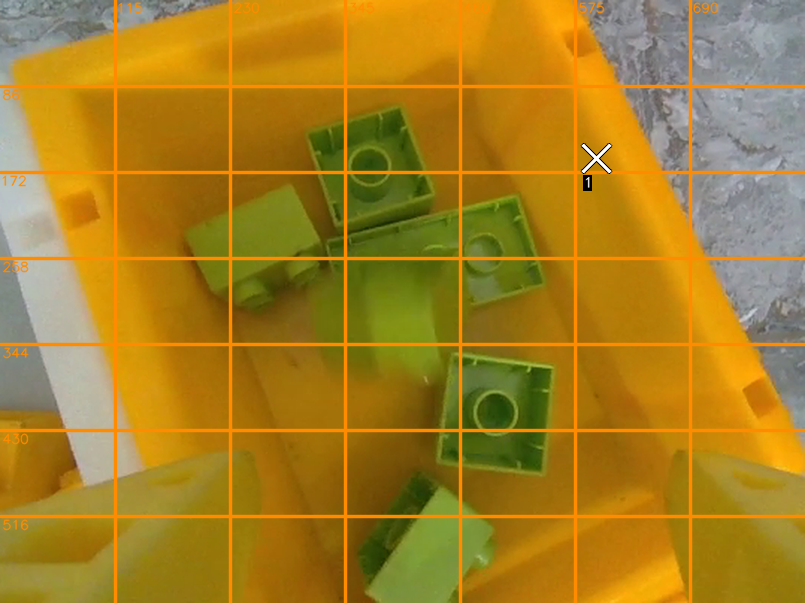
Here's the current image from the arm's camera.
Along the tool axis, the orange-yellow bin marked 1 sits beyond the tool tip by 67 mm.
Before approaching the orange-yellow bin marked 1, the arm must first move 32 mm right and 34 mm up.
